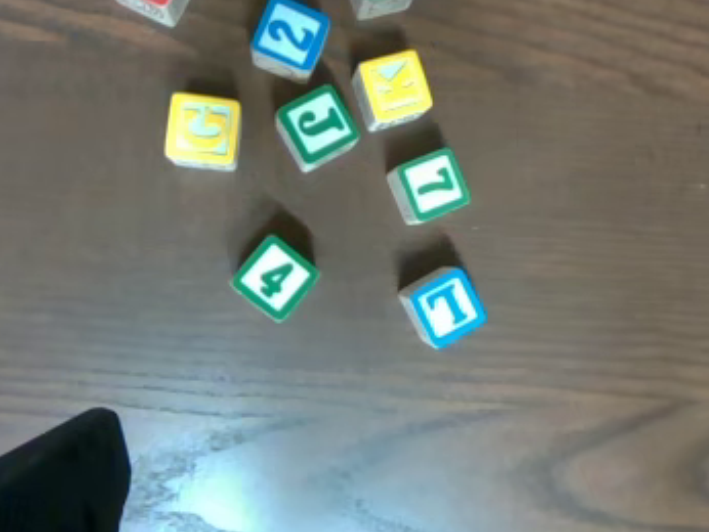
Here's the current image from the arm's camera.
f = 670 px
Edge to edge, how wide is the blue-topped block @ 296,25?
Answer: 0.030 m.
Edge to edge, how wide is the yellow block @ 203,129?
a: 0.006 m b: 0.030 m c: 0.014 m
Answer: b
